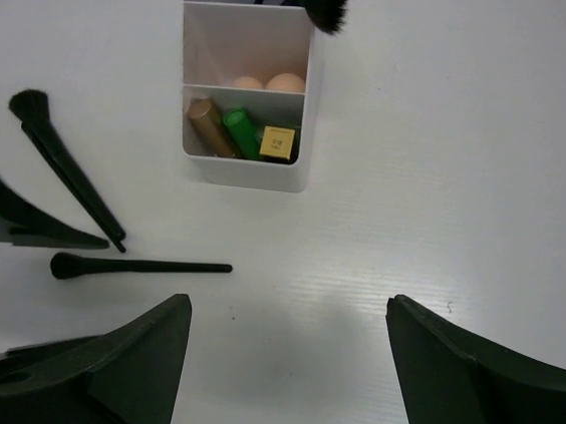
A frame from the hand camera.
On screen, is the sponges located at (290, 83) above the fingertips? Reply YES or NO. YES.
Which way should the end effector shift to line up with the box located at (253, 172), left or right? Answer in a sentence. For the box located at (253, 172), it's left.
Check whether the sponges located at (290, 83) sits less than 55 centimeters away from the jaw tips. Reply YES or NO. YES
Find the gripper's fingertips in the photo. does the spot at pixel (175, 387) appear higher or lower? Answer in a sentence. In the photo, the spot at pixel (175, 387) appears lower than the gripper's fingertips.
